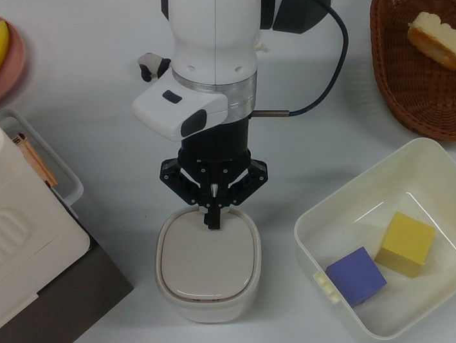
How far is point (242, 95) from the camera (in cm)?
57.2
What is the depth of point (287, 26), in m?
0.631
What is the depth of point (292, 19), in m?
0.609
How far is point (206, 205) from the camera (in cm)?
69.1
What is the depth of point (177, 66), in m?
0.559
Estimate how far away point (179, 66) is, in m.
0.557
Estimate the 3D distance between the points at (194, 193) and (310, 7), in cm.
25.6
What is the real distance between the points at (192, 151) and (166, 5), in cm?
15.3
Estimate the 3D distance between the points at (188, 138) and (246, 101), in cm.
7.9
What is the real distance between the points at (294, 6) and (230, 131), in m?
0.145
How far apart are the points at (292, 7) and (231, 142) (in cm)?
15.4
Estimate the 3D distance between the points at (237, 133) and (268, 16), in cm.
12.7
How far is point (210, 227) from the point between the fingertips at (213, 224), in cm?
1.2
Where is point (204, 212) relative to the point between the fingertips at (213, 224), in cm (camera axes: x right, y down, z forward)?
-0.9, -1.6, -2.3
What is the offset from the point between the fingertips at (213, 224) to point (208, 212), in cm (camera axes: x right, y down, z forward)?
-0.3, -1.7, -2.8
